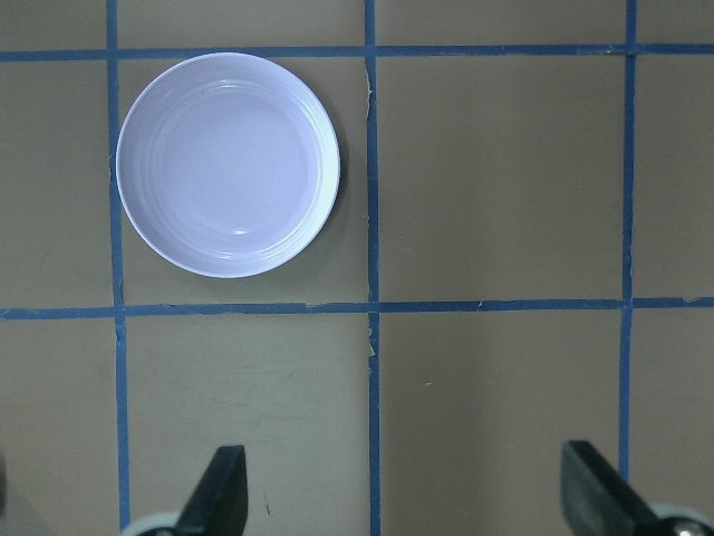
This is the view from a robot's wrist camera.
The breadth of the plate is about 201mm.
